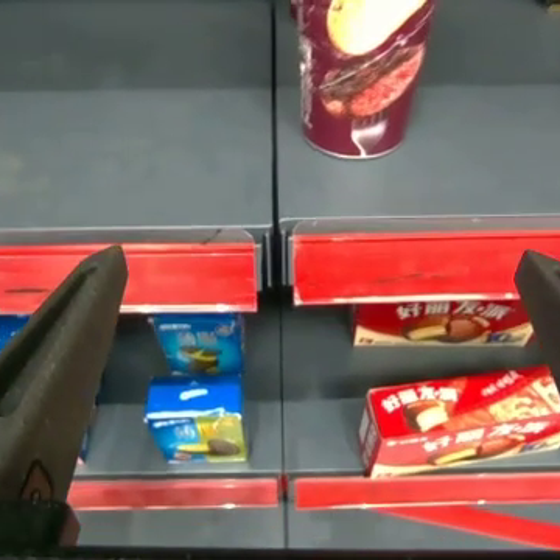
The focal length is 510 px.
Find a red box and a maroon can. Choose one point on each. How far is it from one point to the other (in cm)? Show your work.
Red box: at (444, 422), depth ≈ 53.9 cm
Maroon can: at (361, 36), depth ≈ 26.0 cm
Difference in the image plane ≈ 30.5 cm
Depth difference = 53.9 - 26.0 = 27.9 cm
Total distance = √(difference in the image plane² + depth difference²) = √(30.5² + 27.9²) = 41.3 cm
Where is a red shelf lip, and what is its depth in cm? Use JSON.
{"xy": [189, 277], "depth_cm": 28.8}
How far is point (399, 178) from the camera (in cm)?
30.5
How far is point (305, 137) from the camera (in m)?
0.328
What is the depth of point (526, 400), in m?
0.547
